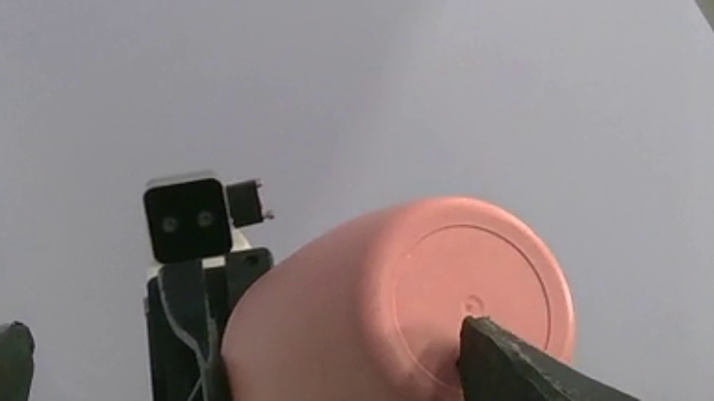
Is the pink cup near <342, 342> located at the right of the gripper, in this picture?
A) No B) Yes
B

